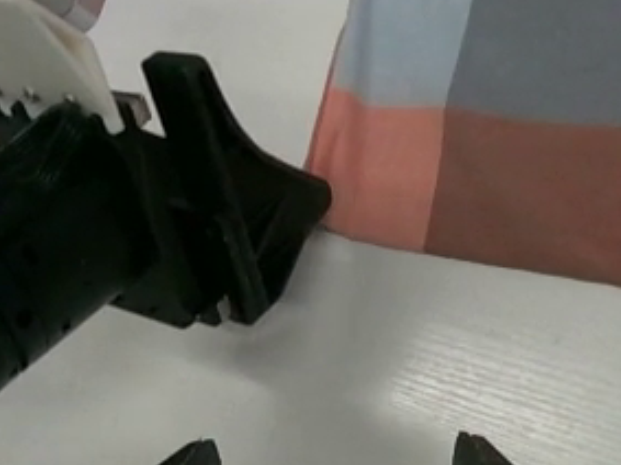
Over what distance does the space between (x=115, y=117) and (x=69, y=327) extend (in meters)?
0.07

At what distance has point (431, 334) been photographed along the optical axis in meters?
0.36

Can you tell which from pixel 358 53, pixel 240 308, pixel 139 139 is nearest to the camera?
pixel 139 139

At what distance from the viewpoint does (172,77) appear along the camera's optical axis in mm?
279

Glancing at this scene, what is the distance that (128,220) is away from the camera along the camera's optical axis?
29.2 cm

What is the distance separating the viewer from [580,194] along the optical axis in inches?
13.80

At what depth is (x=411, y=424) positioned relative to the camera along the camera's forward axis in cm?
34.7

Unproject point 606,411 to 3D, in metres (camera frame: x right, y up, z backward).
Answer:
(0.112, -0.067, -0.317)

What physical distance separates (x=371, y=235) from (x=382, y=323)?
0.132 feet

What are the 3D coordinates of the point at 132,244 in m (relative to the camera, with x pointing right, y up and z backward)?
(-0.059, -0.005, -0.294)

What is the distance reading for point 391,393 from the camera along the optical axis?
35.6 centimetres

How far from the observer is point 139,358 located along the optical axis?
1.366 ft

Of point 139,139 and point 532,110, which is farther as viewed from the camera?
point 532,110

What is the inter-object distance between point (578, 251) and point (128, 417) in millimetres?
218

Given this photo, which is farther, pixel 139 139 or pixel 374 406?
pixel 374 406

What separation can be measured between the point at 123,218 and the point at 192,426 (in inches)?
5.37

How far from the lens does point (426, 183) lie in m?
0.38

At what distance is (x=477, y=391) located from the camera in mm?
341

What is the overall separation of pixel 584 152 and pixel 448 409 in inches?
4.69

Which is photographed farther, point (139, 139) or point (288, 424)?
point (288, 424)

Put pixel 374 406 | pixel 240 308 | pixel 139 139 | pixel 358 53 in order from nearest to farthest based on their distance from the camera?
pixel 139 139, pixel 240 308, pixel 374 406, pixel 358 53

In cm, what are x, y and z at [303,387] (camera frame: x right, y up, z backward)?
(-0.3, -6.8, -37.4)

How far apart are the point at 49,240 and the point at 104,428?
0.17 meters
